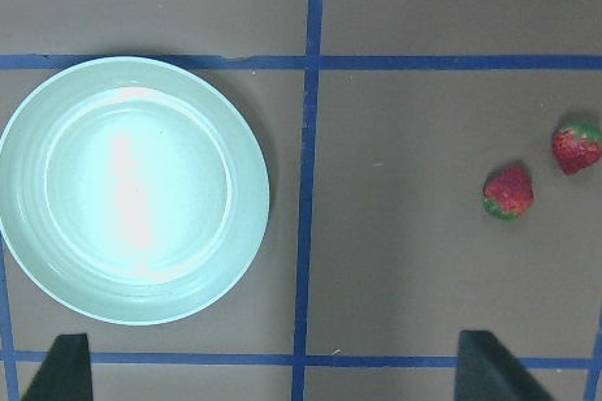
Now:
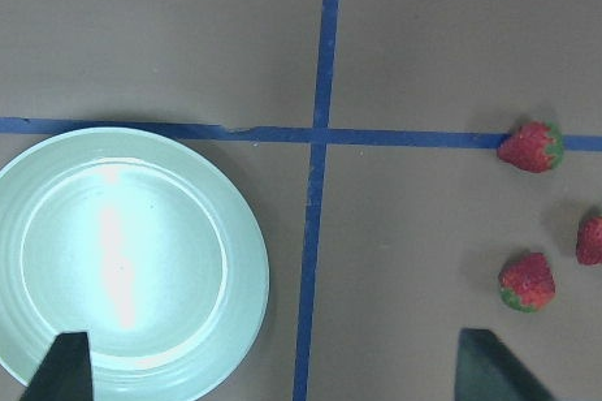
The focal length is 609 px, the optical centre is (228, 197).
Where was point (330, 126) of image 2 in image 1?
[322, 54]
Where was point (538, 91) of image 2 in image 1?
[512, 14]
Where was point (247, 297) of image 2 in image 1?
[250, 212]
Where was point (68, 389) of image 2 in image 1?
on the gripper
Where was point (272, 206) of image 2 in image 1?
[270, 129]
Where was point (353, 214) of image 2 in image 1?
[344, 134]
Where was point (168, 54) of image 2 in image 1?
out of view
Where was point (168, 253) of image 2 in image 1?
[177, 175]
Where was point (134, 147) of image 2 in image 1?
[144, 76]
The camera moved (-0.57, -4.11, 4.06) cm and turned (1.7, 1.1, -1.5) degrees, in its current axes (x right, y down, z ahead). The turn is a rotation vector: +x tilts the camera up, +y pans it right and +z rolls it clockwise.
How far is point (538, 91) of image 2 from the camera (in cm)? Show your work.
Match in image 1: (512, 14)
Lens distortion: small
Corrected for the turn = (512, 14) rotated by (-1.7, -1.1, 1.5) degrees = (500, 42)
Disparity in y = 42 − 91 = -49 px
Pixels from centre = 42 − 197 = -155 px
Depth = (focal length × move down − pixels from centre × move ahead) / disparity = (609 × (-4.11) − (-155) × 4.06) / (-49) = (-2502.99 − (-629.3)) / (-49) = -1873.69 / (-49) = 38.2 cm
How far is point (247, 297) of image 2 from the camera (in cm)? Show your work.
Match in image 1: (250, 212)
Lens distortion: small
Corrected for the turn = (250, 212) rotated by (-1.7, -1.1, 1.5) degrees = (238, 231)
Disparity in y = 231 − 297 = -66 px
Pixels from centre = 231 − 197 = 34 px
Depth = (focal length × move down − pixels from centre × move ahead) / disparity = (609 × (-4.11) − 34 × 4.06) / (-66) = (-2502.99 − 138.04) / (-66) = -2641.03 / (-66) = 40.0 cm
